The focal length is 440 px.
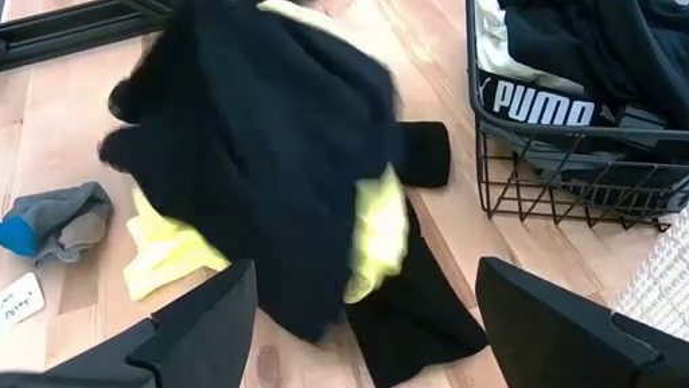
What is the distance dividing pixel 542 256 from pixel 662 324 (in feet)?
0.366

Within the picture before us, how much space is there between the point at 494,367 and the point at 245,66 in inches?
9.64

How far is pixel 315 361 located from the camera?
0.293 meters

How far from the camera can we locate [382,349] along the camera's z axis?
293 millimetres

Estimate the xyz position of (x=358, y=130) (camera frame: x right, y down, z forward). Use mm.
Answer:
(8, -37, 256)

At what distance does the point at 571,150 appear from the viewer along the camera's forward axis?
0.842ft

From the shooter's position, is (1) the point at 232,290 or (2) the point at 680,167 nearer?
(1) the point at 232,290

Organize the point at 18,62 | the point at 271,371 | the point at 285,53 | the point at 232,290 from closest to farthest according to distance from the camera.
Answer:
the point at 232,290
the point at 285,53
the point at 271,371
the point at 18,62

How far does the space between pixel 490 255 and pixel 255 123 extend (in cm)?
20.4

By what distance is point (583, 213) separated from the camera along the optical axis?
35.1 centimetres

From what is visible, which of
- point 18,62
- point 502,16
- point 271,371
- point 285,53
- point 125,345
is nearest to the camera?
point 125,345

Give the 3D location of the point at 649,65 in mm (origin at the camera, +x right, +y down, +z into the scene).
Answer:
(192, -81, 278)

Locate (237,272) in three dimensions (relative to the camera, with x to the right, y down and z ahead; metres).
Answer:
(-0.024, 0.017, 0.095)

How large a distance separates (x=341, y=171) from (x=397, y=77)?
24.1 cm

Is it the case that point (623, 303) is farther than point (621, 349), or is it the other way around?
point (623, 303)

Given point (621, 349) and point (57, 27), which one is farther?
point (57, 27)

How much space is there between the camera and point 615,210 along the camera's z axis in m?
0.337

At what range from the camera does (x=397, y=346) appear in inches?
11.55

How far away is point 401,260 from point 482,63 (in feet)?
0.560

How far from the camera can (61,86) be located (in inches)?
19.16

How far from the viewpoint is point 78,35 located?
0.520 metres

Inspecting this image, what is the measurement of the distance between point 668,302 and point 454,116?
25.1 cm

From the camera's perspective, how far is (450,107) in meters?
0.430
